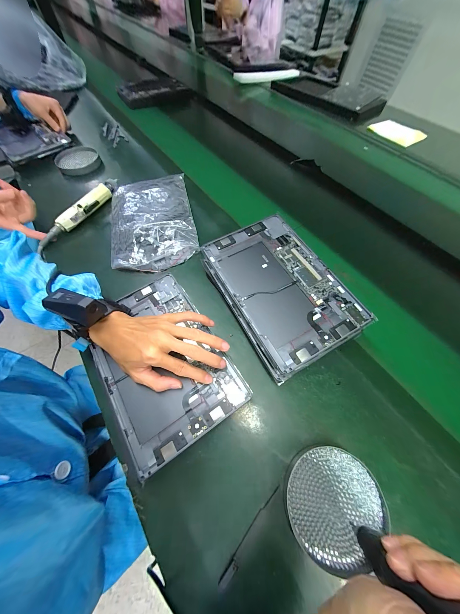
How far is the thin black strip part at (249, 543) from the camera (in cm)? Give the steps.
Edges: (279, 489), (219, 589)
True size ≈ 13.8 cm
Apparent size = √((279 − 219)² + (589 − 489)²) = 117 px
Focal length ≈ 200 px
Distance from the camera = focal length × true size / apparent size = 200 × 13.8 / 117 = 23.6 cm
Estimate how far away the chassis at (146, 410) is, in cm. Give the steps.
Edges: (121, 299), (209, 430)
True size ≈ 24.3 cm
Apparent size = √((209 − 121)² + (430 − 299)²) = 158 px
Distance from the camera = focal length × true size / apparent size = 200 × 24.3 / 158 = 30.8 cm
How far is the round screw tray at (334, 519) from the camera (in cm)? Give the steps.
Edges: (337, 447), (337, 577)
True size ≈ 15.8 cm
Apparent size = 577 − 447 = 130 px
Distance from the camera = focal length × true size / apparent size = 200 × 15.8 / 130 = 24.3 cm
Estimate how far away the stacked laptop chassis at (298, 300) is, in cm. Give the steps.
Edges: (244, 227), (326, 354)
True size ≈ 26.8 cm
Apparent size = √((326 − 244)² + (354 − 227)²) = 151 px
Distance from the camera = focal length × true size / apparent size = 200 × 26.8 / 151 = 35.5 cm
